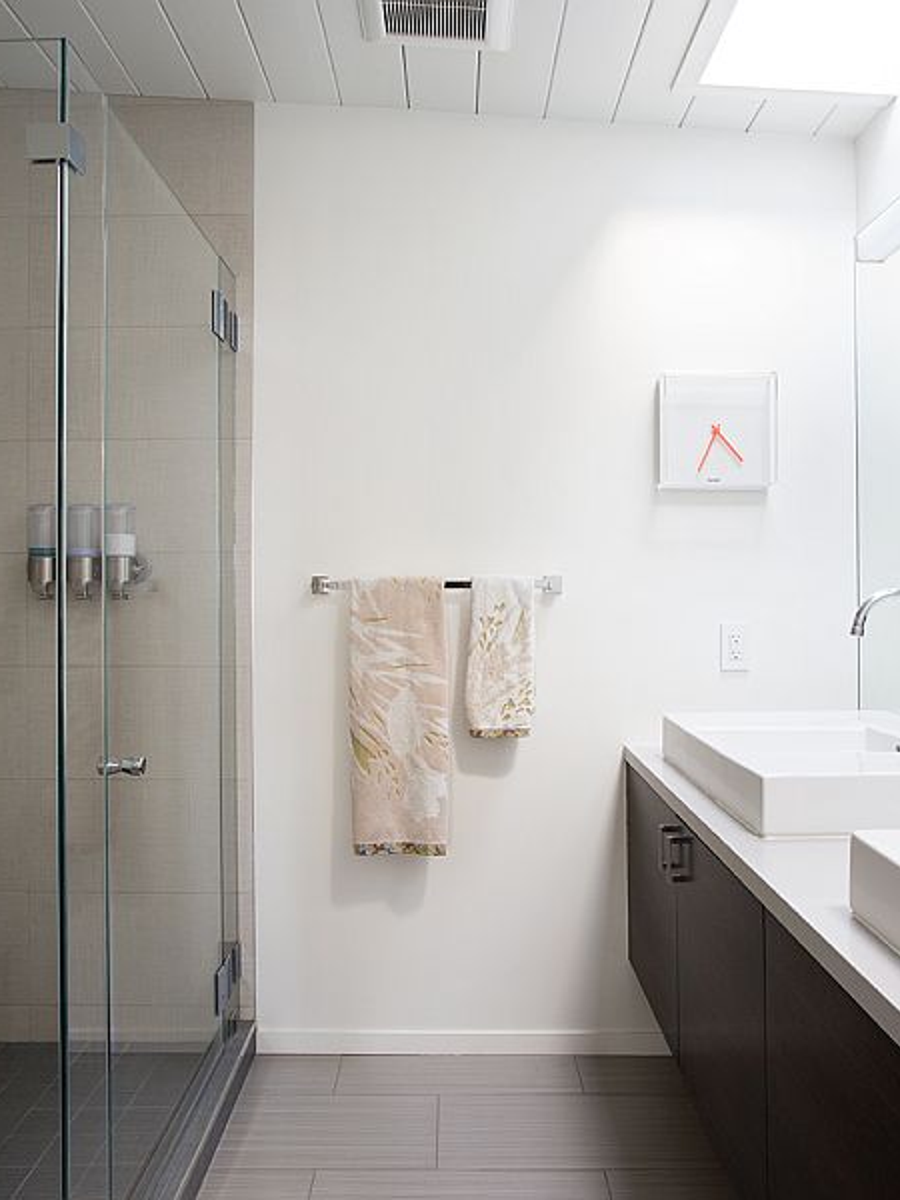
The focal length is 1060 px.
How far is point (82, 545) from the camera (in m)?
1.509
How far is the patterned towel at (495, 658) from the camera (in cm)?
250.8
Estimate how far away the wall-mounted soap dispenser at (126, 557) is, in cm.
167.5
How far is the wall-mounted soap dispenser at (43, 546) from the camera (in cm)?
143.5
